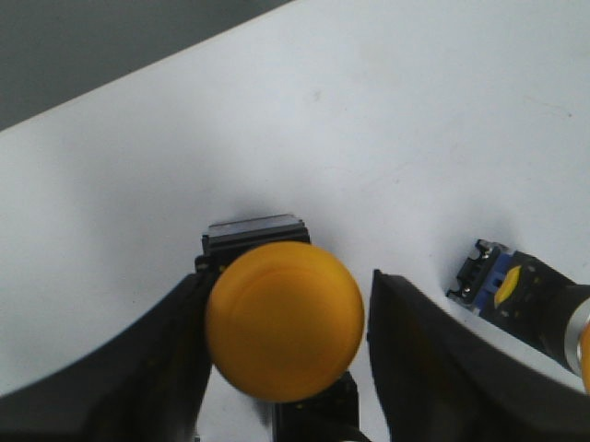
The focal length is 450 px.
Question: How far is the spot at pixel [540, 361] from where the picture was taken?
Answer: It's about 0.208 metres away.

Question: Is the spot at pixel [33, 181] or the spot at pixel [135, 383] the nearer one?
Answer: Going with the spot at pixel [135, 383].

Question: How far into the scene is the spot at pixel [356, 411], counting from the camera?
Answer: The camera is 0.151 metres from the spot at pixel [356, 411].

